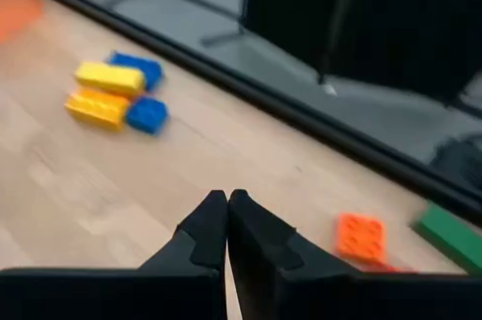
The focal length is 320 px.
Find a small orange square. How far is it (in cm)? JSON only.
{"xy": [361, 229], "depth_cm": 24.6}
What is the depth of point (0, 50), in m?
0.45
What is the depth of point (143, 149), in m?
0.33
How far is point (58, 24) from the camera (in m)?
0.47
